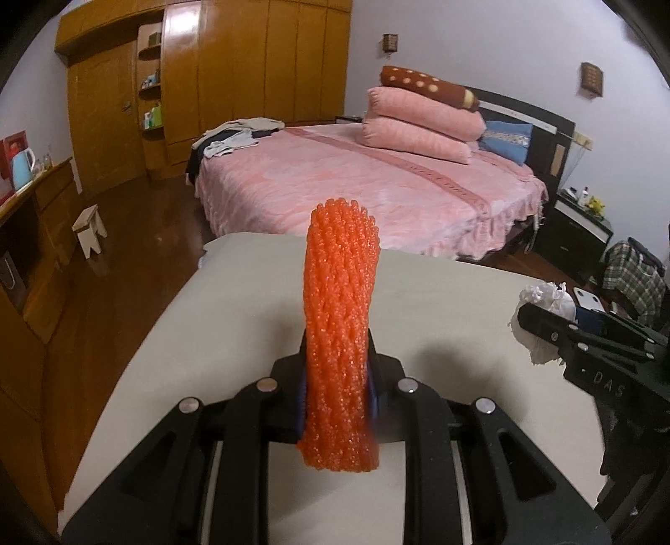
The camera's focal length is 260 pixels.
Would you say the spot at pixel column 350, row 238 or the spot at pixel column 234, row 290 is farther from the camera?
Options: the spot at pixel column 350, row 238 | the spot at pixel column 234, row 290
the spot at pixel column 234, row 290
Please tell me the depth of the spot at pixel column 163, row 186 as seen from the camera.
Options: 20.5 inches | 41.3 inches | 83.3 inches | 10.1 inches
83.3 inches
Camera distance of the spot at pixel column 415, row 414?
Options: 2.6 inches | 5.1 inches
2.6 inches
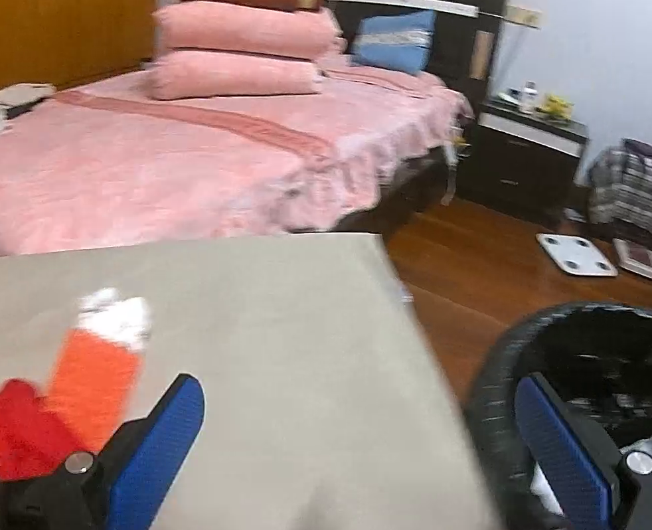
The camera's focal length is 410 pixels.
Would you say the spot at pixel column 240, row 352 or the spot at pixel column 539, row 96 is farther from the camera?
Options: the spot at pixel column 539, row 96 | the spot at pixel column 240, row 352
the spot at pixel column 539, row 96
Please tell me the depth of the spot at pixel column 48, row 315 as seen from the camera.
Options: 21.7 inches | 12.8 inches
12.8 inches
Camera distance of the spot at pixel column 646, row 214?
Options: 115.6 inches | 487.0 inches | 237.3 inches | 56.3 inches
56.3 inches
